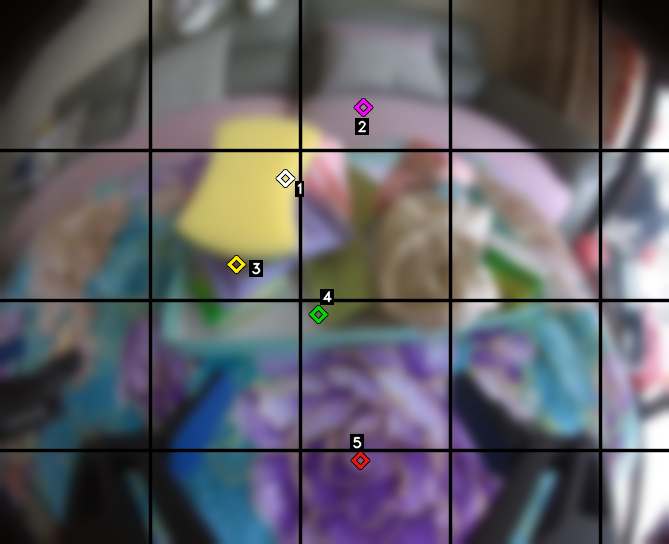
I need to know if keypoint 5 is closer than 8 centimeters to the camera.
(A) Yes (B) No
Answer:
(B)
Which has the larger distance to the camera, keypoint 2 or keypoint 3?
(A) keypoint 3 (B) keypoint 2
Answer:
(B)
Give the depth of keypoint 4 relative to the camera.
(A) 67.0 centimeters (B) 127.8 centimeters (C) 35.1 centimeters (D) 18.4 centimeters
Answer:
(D)
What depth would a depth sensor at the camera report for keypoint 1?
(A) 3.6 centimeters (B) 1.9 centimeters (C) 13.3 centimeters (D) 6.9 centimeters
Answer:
(C)
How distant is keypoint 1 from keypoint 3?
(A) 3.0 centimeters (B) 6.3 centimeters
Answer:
(B)
